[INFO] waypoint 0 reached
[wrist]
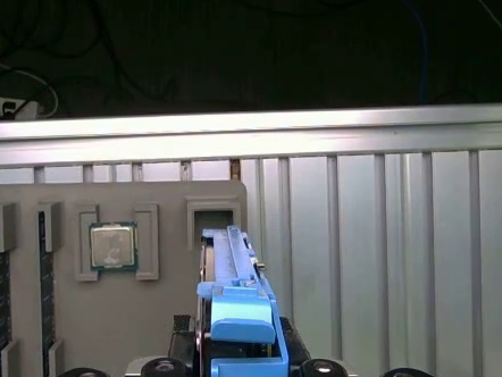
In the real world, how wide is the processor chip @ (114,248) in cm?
3.6 cm
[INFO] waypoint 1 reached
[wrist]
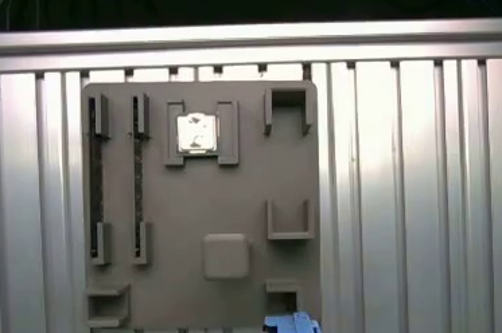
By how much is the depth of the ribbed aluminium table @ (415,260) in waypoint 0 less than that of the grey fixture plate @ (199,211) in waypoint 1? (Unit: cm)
9.5 cm
